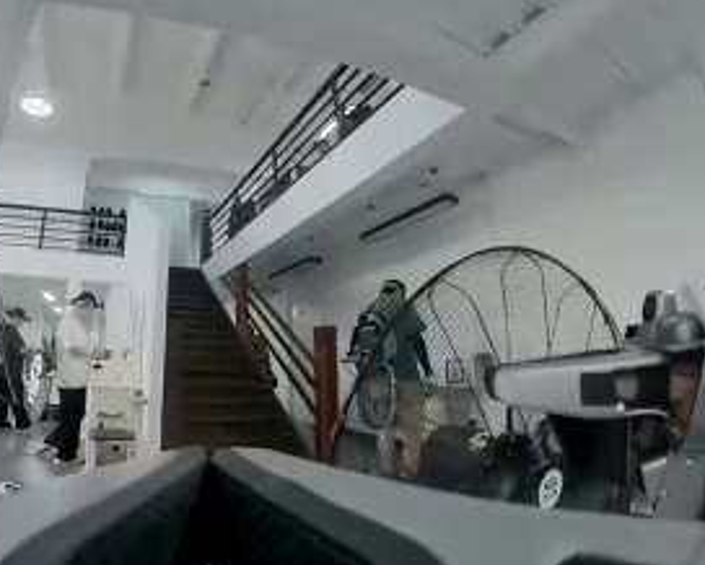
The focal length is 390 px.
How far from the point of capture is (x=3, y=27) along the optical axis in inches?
27.03

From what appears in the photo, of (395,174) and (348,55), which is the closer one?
(348,55)

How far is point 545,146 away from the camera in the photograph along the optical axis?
10.808 ft

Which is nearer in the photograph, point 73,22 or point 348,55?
point 348,55

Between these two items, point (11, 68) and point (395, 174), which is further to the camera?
point (395, 174)

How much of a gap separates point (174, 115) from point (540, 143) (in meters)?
6.67

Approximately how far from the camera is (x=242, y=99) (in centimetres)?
705.9

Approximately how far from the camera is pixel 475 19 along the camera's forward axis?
6.326 feet

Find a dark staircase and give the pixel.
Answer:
(187, 371)

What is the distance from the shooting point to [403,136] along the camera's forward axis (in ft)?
9.39

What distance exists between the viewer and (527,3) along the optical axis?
185.6 cm

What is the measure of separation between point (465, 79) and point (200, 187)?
6.90m

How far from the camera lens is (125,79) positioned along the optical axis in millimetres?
5689

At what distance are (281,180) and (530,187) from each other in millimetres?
2854

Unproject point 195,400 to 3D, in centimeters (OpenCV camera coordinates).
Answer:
(-147.3, 119.4, 354.9)

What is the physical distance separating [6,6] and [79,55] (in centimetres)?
605.5

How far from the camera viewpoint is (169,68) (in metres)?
5.81

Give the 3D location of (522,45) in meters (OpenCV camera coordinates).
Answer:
(1.016, -1.264, 2.047)
